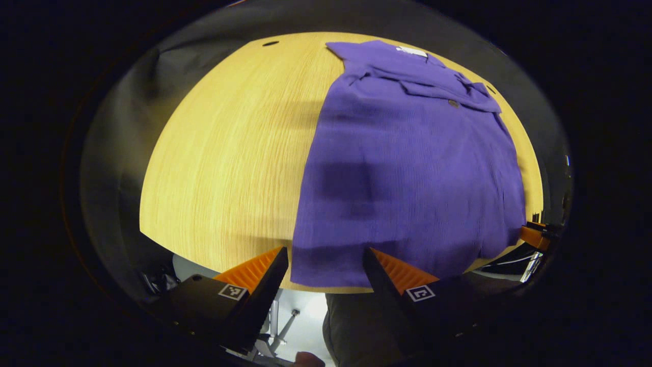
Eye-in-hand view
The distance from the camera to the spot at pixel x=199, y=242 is 17.2 cm.
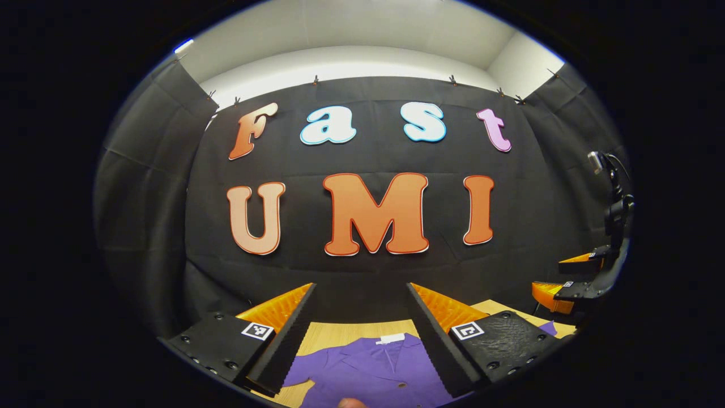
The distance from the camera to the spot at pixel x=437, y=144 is 25.8 cm.
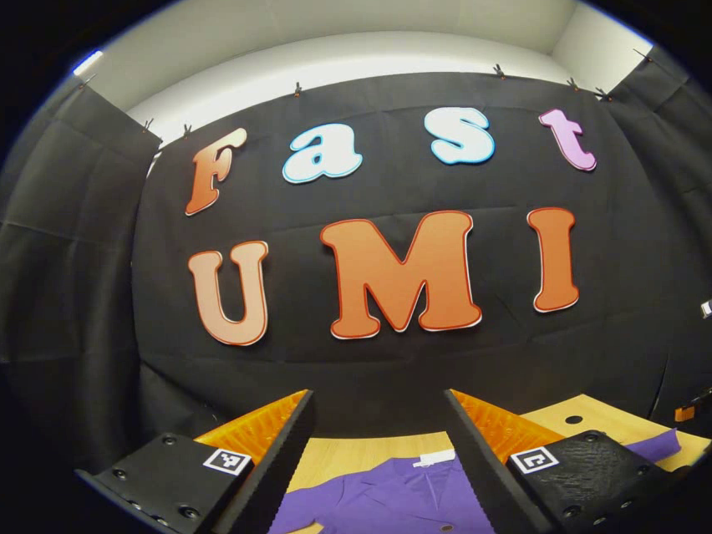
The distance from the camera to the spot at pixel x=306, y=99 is 32.1 cm.
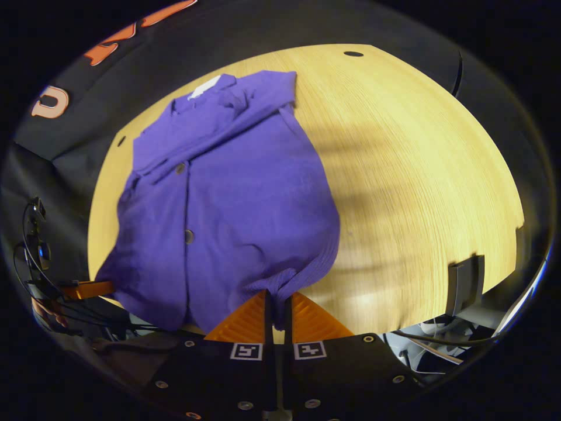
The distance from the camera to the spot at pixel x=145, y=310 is 19.4 cm.
